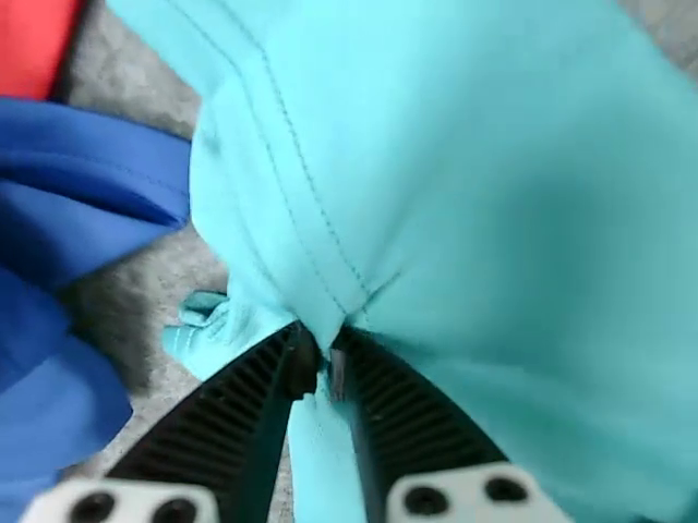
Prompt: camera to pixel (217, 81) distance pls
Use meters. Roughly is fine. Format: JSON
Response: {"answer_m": 0.11}

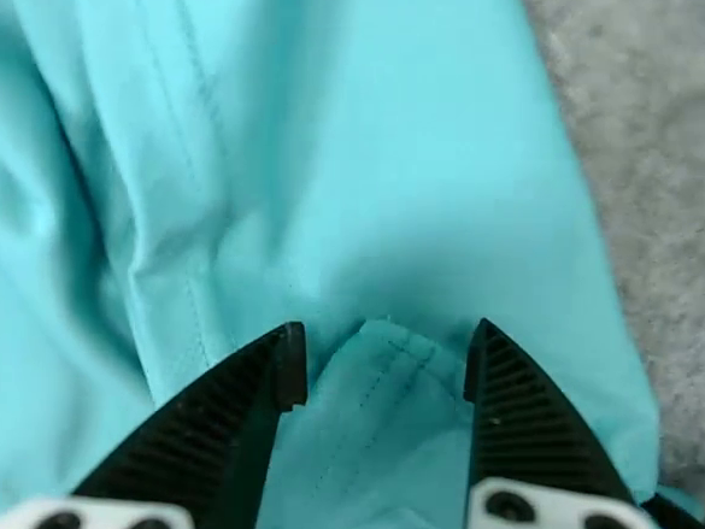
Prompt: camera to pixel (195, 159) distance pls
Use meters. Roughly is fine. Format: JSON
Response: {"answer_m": 0.12}

